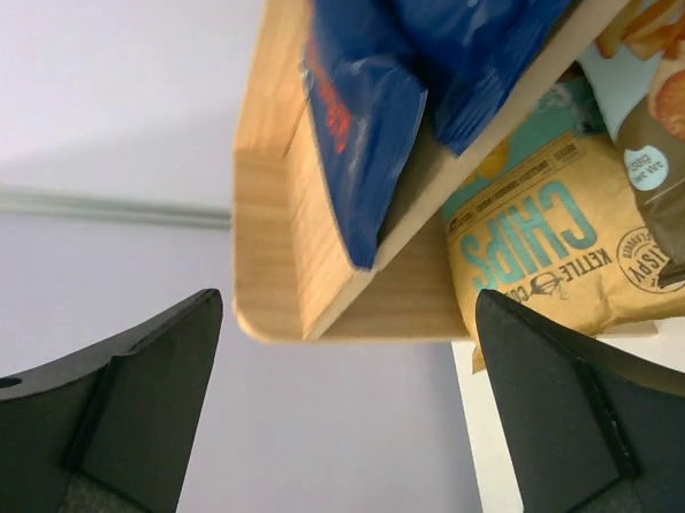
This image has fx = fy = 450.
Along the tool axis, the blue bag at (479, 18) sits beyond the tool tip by 2.3 inches.
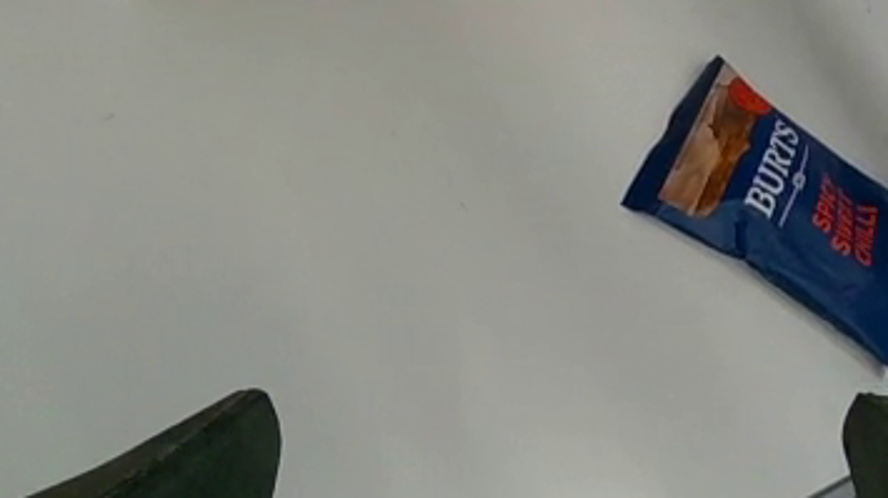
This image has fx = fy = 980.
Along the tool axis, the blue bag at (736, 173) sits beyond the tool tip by 13.6 inches.
